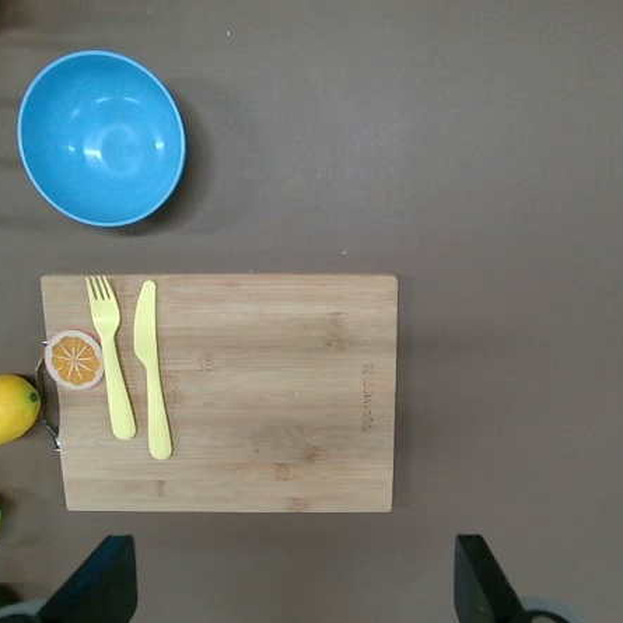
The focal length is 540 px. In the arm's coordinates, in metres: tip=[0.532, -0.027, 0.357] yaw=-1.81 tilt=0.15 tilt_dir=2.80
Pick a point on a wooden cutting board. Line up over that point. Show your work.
Wooden cutting board: pixel (277, 363)
Going straight down, the gripper lands at: (324, 319)
Error right in the picture: about -0.045 m
Error up in the picture: about -0.041 m
Picture right, in the arm's axes = (cos(yaw), sin(yaw)) = (cos(-1.81), sin(-1.81)) = (-0.237, -0.972)
Picture up, in the arm's axes = (-sin(yaw), cos(yaw)) = (0.972, -0.237)
Move = error right * picture right + error up * picture up = -0.045 * (-0.237, -0.972) + (-0.041) * (0.972, -0.237) = (-0.029, 0.053) m
Goal = tip + move = (0.532, -0.027) + (-0.029, 0.053) = (0.503, 0.026) m
Distance to move = sqrt((-0.029)^2 + 0.053^2) = 0.060 m
Lined up to begin with (within 0.02 m)? 0.060 >= 0.02, so no
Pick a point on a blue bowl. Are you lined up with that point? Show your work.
Blue bowl: pixel (100, 126)
Going straight down, the gripper lands at: (324, 319)
Error right in the picture: about -0.190 m
Error up in the picture: about 0.174 m
Picture right, in the arm's axes = (cos(yaw), sin(yaw)) = (cos(-1.81), sin(-1.81)) = (-0.237, -0.972)
Picture up, in the arm's axes = (-sin(yaw), cos(yaw)) = (0.972, -0.237)
Move = error right * picture right + error up * picture up = -0.190 * (-0.237, -0.972) + 0.174 * (0.972, -0.237) = (0.214, 0.143) m
Goal = tip + move = (0.532, -0.027) + (0.214, 0.143) = (0.746, 0.116) m
Distance to move = sqrt(0.214^2 + 0.143^2) = 0.257 m
Lined up (within 0.02 m)? 0.257 >= 0.02, so no
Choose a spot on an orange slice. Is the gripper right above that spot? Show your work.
Orange slice: pixel (72, 357)
Going straight down, the gripper lands at: (324, 319)
Error right in the picture: about -0.238 m
Error up in the picture: about -0.030 m
Picture right, in the arm's axes = (cos(yaw), sin(yaw)) = (cos(-1.81), sin(-1.81)) = (-0.237, -0.972)
Picture up, in the arm's axes = (-sin(yaw), cos(yaw)) = (0.972, -0.237)
Move = error right * picture right + error up * picture up = -0.238 * (-0.237, -0.972) + (-0.030) * (0.972, -0.237) = (0.027, 0.238) m
Goal = tip + move = (0.532, -0.027) + (0.027, 0.238) = (0.559, 0.211) m
Distance to move = sqrt(0.027^2 + 0.238^2) = 0.240 m
Lined up (within 0.02 m)? 0.240 >= 0.02, so no
